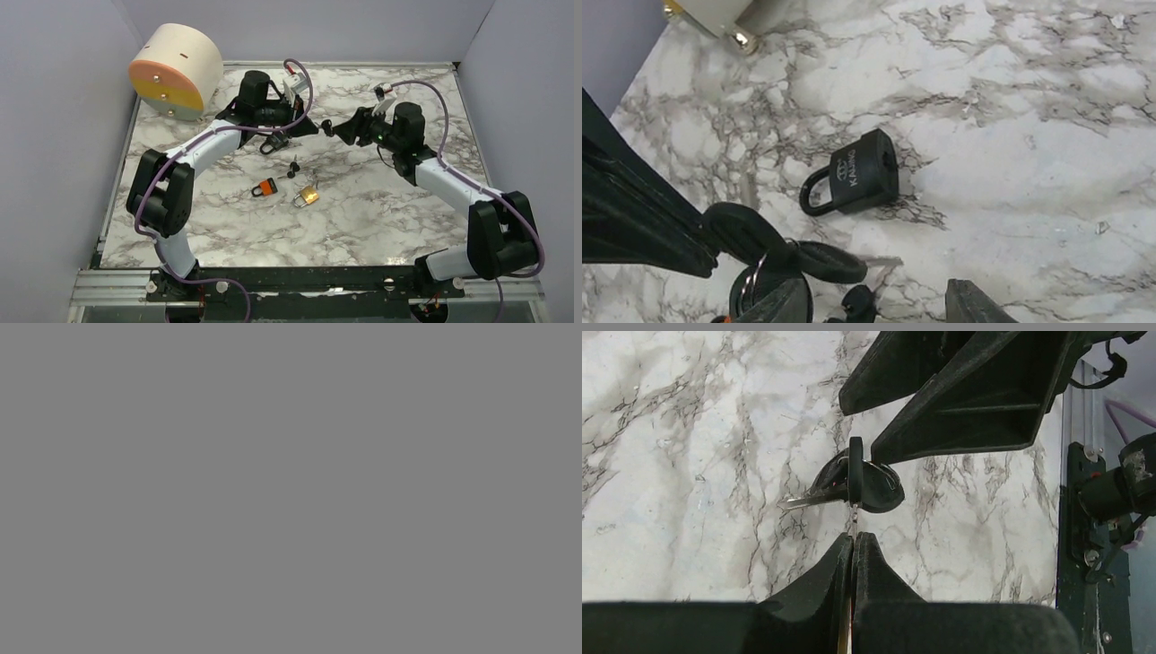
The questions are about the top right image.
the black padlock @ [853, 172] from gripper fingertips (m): 0.225
